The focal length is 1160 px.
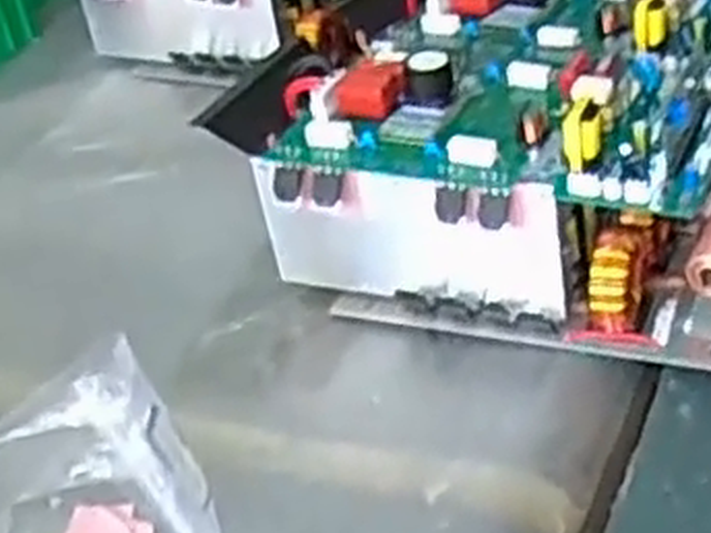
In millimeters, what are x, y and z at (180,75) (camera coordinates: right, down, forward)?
(-136, -152, 958)

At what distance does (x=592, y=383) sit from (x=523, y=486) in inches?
3.12

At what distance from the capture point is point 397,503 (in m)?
0.522

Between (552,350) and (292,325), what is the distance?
15.1cm

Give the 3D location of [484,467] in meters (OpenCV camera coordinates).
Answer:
(0.060, 0.094, 0.537)

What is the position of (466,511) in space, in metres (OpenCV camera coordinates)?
(0.049, 0.108, 0.513)

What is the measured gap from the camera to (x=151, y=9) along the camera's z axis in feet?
3.239

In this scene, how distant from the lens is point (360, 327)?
2.120ft

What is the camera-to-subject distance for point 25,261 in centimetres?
82.0

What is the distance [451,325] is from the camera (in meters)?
0.626

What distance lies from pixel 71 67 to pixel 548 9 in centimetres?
44.0

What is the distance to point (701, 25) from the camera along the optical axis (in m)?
0.652

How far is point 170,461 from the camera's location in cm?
51.0

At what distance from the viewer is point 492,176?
57.1cm

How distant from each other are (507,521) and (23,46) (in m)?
0.711

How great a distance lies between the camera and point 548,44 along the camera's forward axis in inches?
26.95

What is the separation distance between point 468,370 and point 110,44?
0.530 m

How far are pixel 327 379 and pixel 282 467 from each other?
6.5 centimetres
